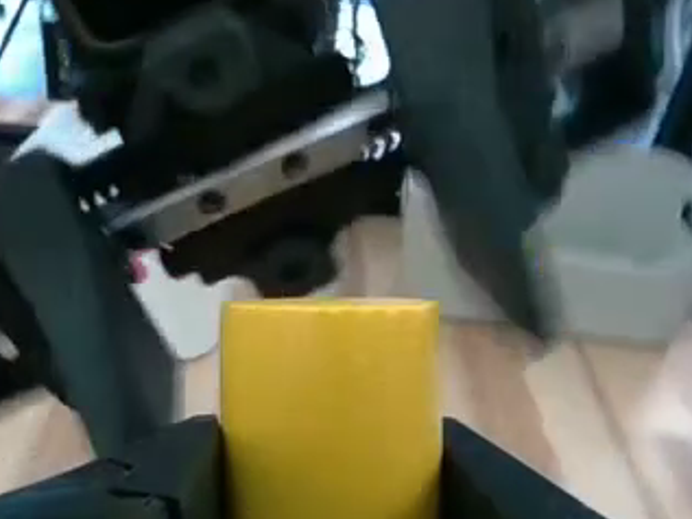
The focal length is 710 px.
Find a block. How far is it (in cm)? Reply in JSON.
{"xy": [332, 448], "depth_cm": 8.8}
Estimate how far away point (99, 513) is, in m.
0.061
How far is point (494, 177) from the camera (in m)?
0.113
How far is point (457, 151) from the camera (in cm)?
12.2
